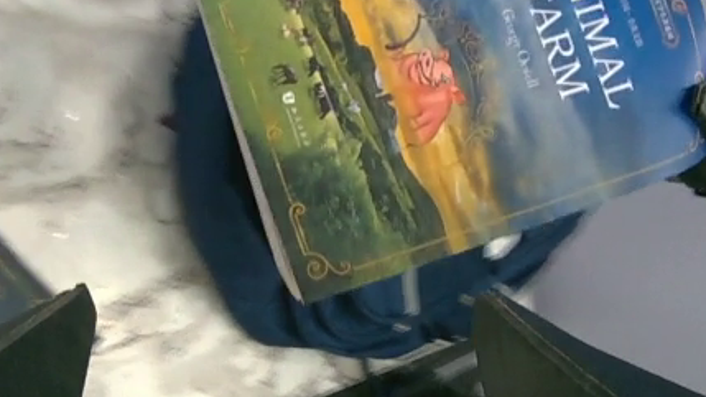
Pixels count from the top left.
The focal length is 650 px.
the bag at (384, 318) horizontal side vs hand ... right
sideways offset of the colourful cover at (458, 68) from fingertips (centimeters) ... 6.8 right
jaw tips to the bag forward along the approach axis (centimeters) ... 16.3
axial distance tip to the colourful cover at (458, 68) (centimeters) ... 14.0
